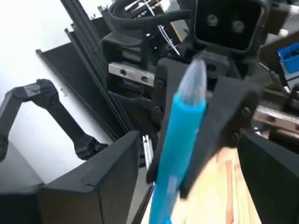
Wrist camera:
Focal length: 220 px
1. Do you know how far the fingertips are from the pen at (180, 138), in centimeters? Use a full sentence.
The pen at (180, 138) lies roughly 1.4 cm from the fingertips.
